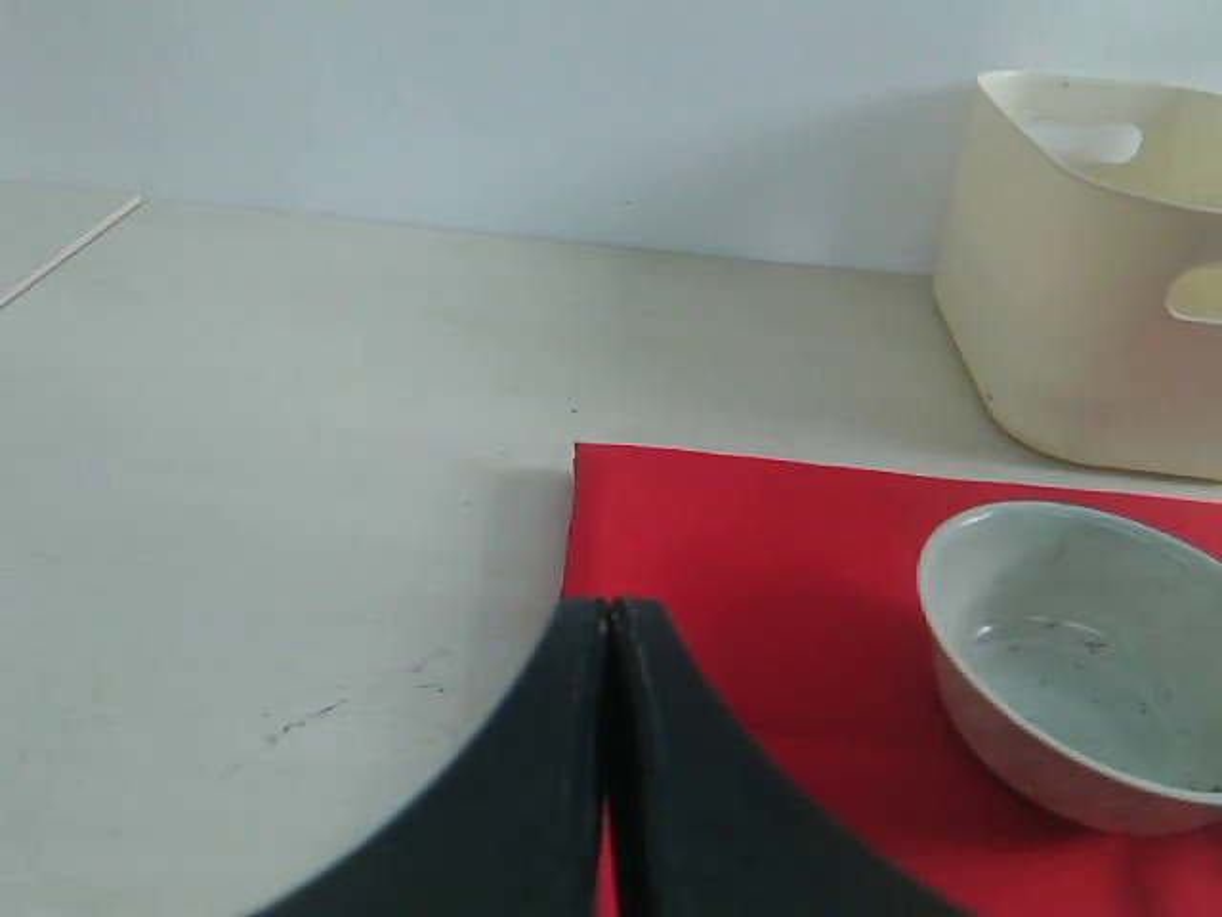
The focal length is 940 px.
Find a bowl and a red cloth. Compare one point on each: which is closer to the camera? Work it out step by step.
Bowl: at (1075, 619), depth: about 35.0 cm
Red cloth: at (778, 562), depth: about 38.7 cm
Depths: 35.0 < 38.7
Closer: bowl
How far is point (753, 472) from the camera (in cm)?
43.5
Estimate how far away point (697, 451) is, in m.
0.454
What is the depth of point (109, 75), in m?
0.641
